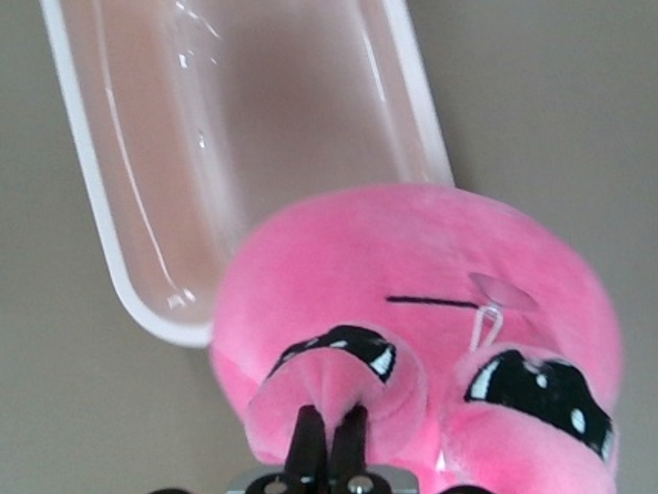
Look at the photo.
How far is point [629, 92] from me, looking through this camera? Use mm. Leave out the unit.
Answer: 475
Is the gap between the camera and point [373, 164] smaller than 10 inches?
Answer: No.
